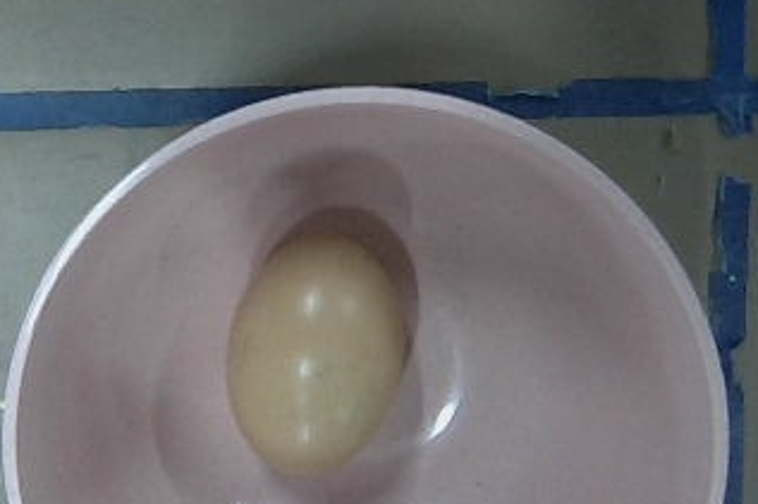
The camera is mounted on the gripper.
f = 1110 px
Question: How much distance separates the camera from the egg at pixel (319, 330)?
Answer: The camera is 0.257 metres from the egg at pixel (319, 330).

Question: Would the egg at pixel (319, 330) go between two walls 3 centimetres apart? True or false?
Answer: False

